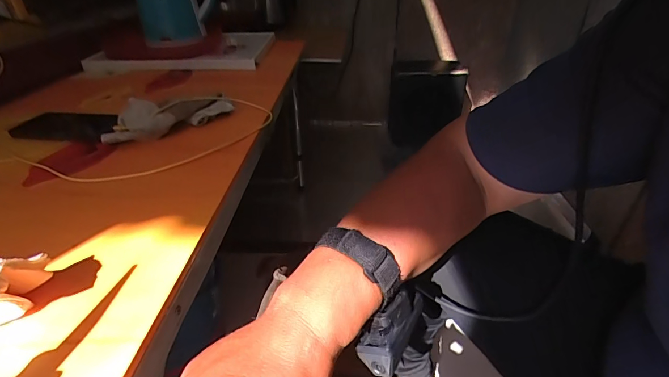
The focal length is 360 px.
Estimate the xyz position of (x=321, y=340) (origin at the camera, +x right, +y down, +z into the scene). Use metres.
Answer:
(-0.008, 0.099, 0.235)

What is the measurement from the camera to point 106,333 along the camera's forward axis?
26.8 cm

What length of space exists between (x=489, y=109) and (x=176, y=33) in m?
0.981

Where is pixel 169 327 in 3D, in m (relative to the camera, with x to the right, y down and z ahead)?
(-0.140, 0.118, 0.309)

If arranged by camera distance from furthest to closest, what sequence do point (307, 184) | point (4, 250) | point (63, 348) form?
point (307, 184)
point (4, 250)
point (63, 348)

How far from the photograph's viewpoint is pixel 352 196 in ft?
5.277

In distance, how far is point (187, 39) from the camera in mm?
1010

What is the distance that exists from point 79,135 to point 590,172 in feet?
2.140

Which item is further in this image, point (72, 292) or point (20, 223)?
point (20, 223)

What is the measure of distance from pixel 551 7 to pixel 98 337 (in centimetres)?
141.9

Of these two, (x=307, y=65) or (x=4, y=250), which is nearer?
(x=4, y=250)

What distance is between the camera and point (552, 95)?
0.262 m

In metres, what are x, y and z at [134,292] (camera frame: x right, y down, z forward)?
(-0.168, 0.087, 0.303)

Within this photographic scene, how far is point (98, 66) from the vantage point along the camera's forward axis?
0.881 meters

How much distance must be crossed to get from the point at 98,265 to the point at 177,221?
80 millimetres

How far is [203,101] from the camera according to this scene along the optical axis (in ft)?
2.010

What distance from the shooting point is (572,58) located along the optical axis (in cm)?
25.0

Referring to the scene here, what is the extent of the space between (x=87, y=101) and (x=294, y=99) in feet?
2.803

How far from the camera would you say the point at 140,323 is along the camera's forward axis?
277mm

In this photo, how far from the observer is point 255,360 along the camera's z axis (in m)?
0.221

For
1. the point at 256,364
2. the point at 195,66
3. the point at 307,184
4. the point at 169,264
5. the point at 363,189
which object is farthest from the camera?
the point at 363,189

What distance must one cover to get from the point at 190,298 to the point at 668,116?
0.365 meters

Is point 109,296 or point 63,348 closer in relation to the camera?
point 63,348
